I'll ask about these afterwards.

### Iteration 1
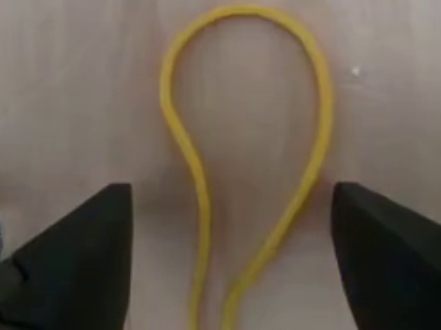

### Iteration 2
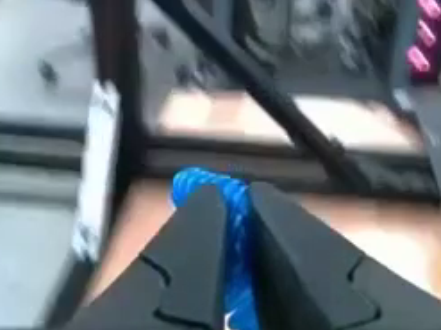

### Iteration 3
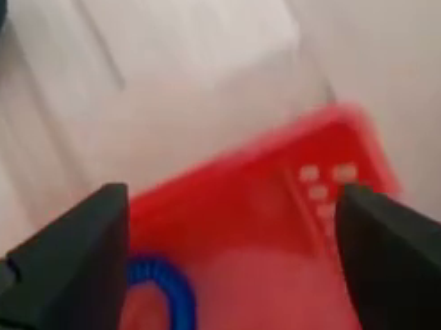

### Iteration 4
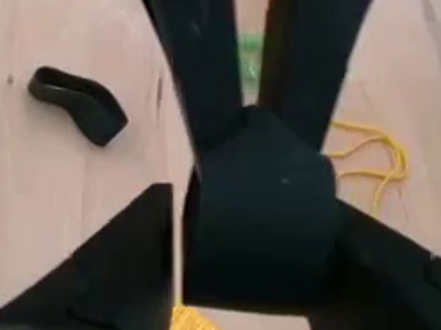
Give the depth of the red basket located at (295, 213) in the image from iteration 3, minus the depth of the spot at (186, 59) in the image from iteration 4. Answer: 12 cm
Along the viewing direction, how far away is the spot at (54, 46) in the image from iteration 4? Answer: 34 cm
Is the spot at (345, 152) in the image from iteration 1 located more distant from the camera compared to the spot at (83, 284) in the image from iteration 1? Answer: yes
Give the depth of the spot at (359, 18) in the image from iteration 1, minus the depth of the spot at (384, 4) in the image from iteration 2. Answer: -244 cm
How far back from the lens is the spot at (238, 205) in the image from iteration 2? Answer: 11 cm
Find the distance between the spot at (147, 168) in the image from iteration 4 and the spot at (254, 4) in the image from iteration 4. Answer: 17 cm
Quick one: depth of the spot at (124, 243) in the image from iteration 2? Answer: 52 cm
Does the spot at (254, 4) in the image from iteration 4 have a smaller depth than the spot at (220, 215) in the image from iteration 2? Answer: no
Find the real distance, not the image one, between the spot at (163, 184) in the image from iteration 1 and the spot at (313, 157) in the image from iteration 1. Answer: 3 cm
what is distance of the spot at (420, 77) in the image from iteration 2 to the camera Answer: 239 cm
